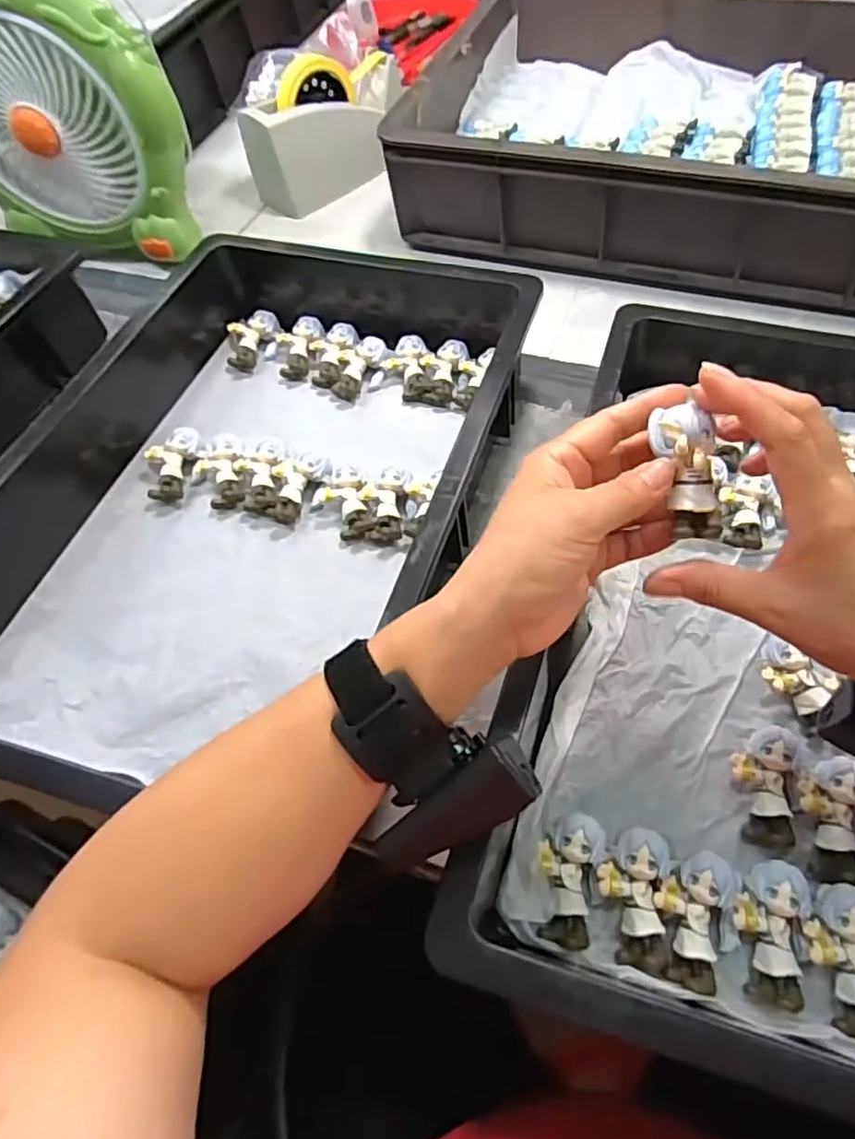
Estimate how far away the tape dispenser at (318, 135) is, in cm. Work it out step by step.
Endpoints: (305, 52), (305, 217)
Real size ≈ 18.6 cm
Size in the image = 217 − 52 = 165 px
Focal length ≈ 640 px
Distance = focal length × real size / size in the image = 640 × 18.6 / 165 = 72.1 cm
